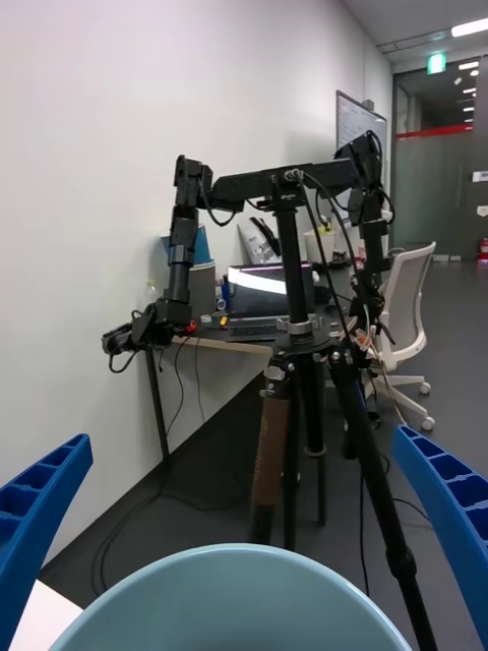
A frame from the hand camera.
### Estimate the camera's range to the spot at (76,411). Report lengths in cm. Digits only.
144.2

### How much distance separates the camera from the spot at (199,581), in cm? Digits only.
21.1

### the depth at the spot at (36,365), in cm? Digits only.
129.4

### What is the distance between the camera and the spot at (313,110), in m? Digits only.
3.153

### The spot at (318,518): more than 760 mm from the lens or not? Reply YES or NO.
YES

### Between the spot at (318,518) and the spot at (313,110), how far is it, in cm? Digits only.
296.9

